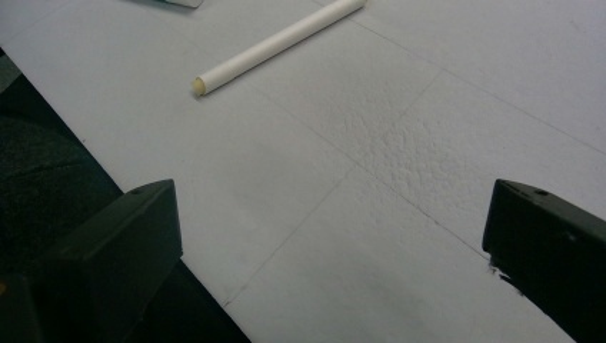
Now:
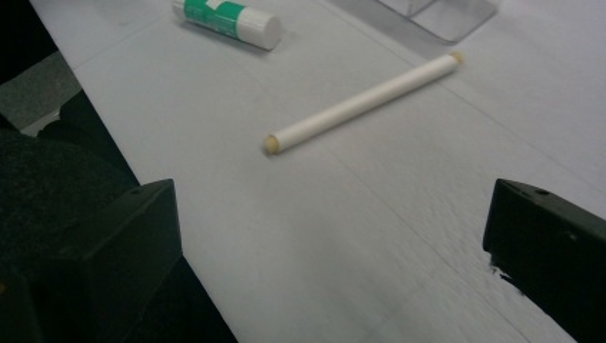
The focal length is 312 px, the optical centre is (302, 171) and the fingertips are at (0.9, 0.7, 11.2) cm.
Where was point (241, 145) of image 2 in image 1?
[171, 92]
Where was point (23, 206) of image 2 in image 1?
out of view
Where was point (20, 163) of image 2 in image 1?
out of view
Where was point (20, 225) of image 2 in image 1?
out of view
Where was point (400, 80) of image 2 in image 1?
[312, 18]
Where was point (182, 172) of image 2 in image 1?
[116, 122]
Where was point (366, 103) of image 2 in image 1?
[283, 41]
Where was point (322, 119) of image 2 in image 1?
[243, 58]
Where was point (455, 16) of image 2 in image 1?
out of view
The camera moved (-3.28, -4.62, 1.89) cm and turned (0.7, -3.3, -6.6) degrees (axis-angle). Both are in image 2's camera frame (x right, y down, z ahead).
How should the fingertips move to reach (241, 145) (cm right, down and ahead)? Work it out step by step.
Match in image 1: (171, 92)
Lens distortion: small
With the camera's turn undone = (171, 92) rotated by (-0.7, 3.3, 6.6) degrees = (201, 85)
Shift in y = 85 - 145 = -60 px
Pixels from centre = 85 - 171 = -86 px
Depth = (focal length * move down - pixels from centre * move ahead) / shift = (312 * (-4.62) - (-86) * 1.89) / (-60) = (-1441.44 - (-162.54)) / (-60) = -1278.9 / (-60) = 21.3 cm
Right of the camera = (x - centre x) * depth / focal length = (241 - 302) * 21.3 / 312 = -4.2 cm
Down from the camera = (y - centre y) * depth / focal length = (145 - 171) * 21.3 / 312 = -1.8 cm
Offset = (right, down, depth) - fingertips = (-4.2, -1.8, 21.3) - (0.9, 0.7, 11.2) = (-5.1, -2.5, 10.1) cm
Between the fingers? no
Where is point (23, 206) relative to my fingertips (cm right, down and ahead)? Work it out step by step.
Match in image 1: out of view, so can't triangulate
Estimated depth: about 18.7 cm
Right of the camera: about -16.9 cm
Down from the camera: about 2.2 cm
Offset = (right, down, depth) - fingertips = (-16.9, 2.2, 18.7) - (0.9, 0.7, 11.2) = (-17.8, 1.5, 7.5) cm
Between the fingers? no
